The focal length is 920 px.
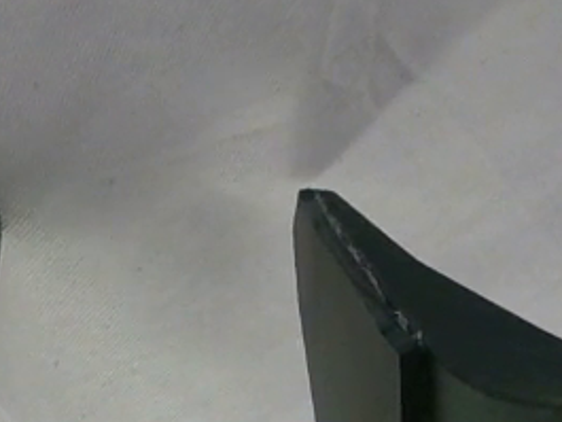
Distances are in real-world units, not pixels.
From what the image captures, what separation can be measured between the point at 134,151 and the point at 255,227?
0.03 m

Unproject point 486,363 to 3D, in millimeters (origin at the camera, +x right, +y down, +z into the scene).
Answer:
(17, 12, 80)

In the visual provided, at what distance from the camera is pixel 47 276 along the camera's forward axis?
0.16 meters

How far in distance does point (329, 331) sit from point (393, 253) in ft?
0.04

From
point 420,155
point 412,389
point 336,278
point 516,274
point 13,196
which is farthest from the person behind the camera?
point 516,274

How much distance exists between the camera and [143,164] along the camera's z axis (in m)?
0.15

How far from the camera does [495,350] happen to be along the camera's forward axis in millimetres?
84

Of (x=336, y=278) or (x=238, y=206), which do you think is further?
(x=238, y=206)

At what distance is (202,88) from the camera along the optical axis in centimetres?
15.1

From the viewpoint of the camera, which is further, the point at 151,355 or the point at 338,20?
the point at 151,355

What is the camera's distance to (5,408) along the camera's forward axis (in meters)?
0.17

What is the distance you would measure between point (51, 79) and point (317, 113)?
0.151 ft

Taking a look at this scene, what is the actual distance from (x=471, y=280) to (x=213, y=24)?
0.08 meters

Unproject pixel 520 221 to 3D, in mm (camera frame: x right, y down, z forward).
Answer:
(46, 1, 185)

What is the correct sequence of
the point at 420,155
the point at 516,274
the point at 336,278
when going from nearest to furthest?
the point at 336,278 → the point at 420,155 → the point at 516,274

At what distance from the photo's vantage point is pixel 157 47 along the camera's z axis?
0.14m

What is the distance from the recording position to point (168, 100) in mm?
150

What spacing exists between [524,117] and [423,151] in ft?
0.07

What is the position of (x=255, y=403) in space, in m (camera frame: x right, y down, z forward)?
(-0.006, 0.037, 0.186)

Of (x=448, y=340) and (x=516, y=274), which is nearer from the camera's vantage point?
(x=448, y=340)

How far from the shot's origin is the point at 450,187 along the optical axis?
0.578 ft

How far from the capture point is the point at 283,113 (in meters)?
0.16

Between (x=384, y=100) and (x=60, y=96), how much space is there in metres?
0.06
